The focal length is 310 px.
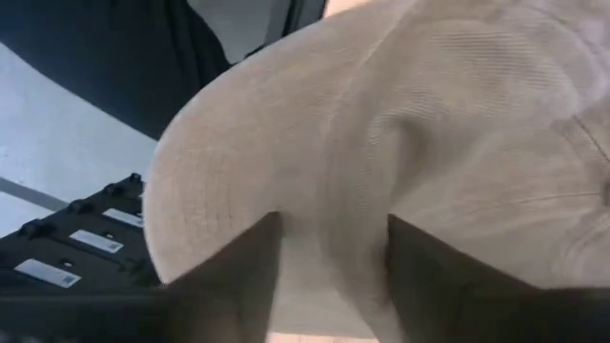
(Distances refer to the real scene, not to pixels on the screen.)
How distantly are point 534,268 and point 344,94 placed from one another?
110 millimetres

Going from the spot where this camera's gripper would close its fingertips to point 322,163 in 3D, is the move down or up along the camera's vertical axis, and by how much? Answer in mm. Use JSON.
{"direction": "up", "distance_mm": 22}

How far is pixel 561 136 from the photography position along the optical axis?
115mm

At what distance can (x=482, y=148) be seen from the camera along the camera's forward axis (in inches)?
4.60

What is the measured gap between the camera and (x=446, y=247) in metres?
0.077

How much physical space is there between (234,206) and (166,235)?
0.033 m

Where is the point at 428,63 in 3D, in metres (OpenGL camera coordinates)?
(0.043, 0.037, -0.104)

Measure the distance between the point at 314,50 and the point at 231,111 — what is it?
0.120 ft

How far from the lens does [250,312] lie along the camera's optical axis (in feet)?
0.214

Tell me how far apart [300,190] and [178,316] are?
8.5cm

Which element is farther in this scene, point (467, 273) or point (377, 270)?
point (377, 270)

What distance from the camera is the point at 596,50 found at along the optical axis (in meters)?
0.100

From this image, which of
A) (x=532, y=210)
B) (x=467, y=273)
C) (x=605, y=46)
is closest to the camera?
(x=467, y=273)

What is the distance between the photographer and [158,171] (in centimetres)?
12.2

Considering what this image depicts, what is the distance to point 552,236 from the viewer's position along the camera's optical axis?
126 mm

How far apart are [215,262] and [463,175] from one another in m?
0.099

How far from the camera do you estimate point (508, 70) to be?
0.104m

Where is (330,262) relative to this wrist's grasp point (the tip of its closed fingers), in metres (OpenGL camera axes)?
(0.001, -0.017, -0.014)

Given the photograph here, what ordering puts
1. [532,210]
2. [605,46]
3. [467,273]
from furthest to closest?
[532,210], [605,46], [467,273]

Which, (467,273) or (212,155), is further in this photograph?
(212,155)

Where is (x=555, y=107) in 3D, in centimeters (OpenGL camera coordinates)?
(9.1, 2.4, -10.9)

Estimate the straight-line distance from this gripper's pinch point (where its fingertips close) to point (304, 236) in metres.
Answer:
0.017

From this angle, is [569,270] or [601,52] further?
[569,270]

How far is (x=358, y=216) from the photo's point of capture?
0.117 metres

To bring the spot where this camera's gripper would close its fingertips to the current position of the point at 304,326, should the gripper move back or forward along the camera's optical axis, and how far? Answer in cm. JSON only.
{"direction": "forward", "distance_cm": 2.4}

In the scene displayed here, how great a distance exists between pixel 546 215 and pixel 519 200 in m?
0.013

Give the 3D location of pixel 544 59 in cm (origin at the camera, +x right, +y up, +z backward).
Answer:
(8.1, 3.8, -10.2)
